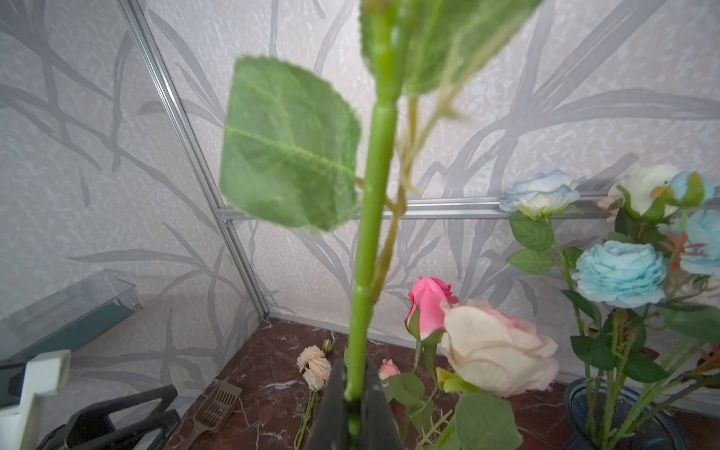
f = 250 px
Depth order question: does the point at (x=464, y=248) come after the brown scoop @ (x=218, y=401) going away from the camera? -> nope
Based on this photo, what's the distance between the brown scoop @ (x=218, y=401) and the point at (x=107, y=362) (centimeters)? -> about 26.7cm
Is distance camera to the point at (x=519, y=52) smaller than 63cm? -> yep
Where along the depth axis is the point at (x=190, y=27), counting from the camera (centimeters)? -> about 57.7cm
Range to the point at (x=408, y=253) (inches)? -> about 24.2in
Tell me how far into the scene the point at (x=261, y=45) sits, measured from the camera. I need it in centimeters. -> about 53.1cm
